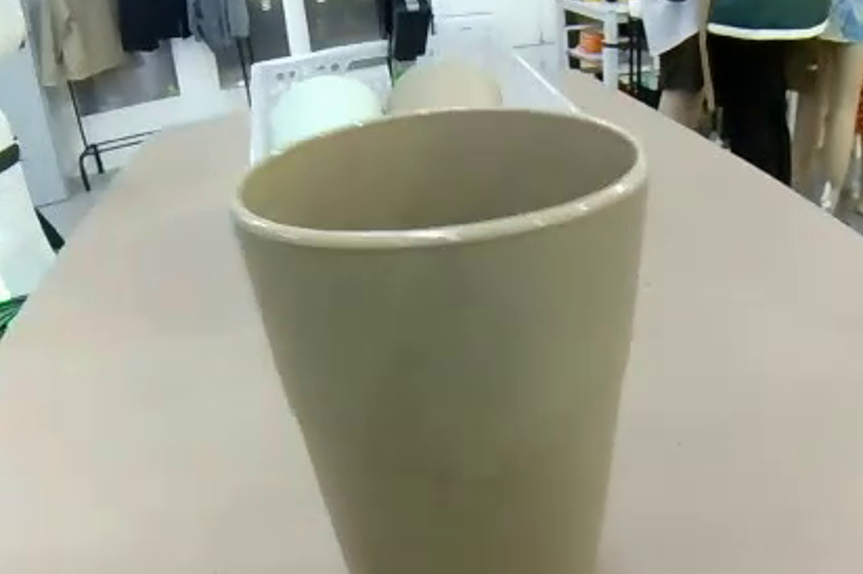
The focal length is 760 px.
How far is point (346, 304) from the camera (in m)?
0.129
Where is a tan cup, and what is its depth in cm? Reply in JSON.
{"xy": [440, 258], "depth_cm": 12.0}
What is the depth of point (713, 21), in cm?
162.7
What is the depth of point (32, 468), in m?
0.342
